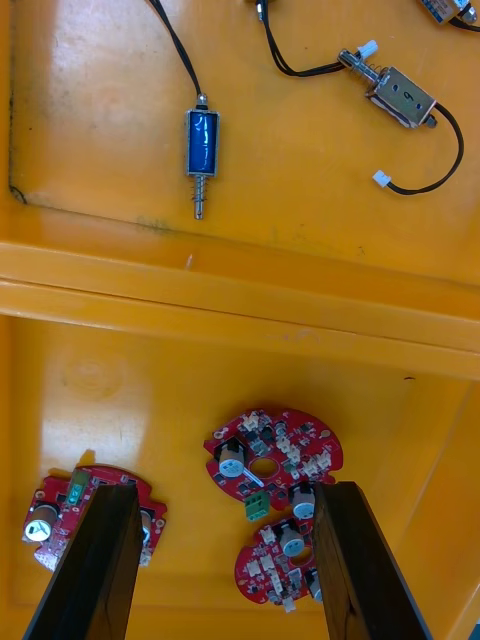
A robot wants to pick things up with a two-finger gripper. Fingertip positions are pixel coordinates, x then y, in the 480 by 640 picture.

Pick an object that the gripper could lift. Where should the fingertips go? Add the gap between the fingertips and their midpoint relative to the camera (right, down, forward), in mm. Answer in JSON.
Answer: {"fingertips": [[165, 165], [236, 170]], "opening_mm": 37, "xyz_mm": [-15, -73, 203]}

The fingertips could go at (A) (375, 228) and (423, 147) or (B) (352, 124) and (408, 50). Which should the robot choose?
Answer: B

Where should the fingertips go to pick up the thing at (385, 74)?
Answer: [[352, 118], [406, 54]]

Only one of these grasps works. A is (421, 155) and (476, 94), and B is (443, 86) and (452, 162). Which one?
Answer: A

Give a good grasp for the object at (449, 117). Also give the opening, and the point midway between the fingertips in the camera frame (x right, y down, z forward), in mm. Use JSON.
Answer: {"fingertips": [[430, 143], [470, 113]], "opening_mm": 25, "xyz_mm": [118, -97, 208]}

